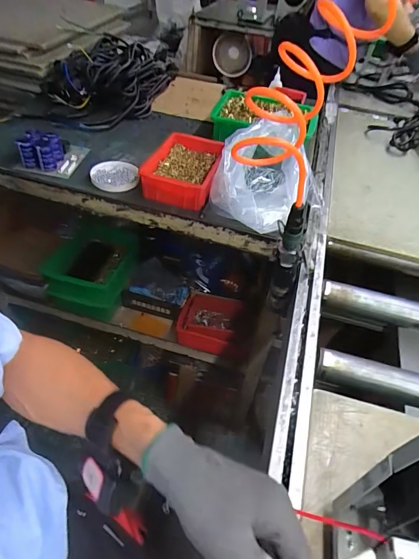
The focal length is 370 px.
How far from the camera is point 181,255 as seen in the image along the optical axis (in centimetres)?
104.4

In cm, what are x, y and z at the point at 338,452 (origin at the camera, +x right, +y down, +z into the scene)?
(15.3, 20.4, 43.2)

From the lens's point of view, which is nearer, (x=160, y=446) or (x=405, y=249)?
(x=160, y=446)

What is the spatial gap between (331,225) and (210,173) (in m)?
0.274

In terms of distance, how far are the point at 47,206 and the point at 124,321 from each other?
439 millimetres

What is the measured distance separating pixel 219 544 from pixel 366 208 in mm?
736

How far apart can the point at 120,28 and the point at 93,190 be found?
870mm

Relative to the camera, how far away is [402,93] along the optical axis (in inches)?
49.05

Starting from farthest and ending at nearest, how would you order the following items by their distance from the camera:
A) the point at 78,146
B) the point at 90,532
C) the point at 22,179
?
the point at 78,146, the point at 22,179, the point at 90,532

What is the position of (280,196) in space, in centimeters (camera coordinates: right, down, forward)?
(14.2, -16.4, 72.7)

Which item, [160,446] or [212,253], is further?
[212,253]

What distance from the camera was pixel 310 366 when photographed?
20.35 inches

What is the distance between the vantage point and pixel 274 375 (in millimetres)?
991

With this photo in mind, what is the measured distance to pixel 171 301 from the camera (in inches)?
40.02

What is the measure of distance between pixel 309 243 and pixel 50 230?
0.807m

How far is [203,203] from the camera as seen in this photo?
2.348ft

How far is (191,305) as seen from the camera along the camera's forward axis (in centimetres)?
102.4

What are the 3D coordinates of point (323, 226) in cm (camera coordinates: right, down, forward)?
(23.1, -10.8, 73.9)

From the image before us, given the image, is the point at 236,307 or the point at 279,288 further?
the point at 236,307

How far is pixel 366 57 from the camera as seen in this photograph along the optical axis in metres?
1.366

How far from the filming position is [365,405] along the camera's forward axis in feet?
1.558

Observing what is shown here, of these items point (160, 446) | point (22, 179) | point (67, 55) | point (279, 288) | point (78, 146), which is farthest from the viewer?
point (67, 55)

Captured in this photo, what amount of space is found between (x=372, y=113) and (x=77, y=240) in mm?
1042
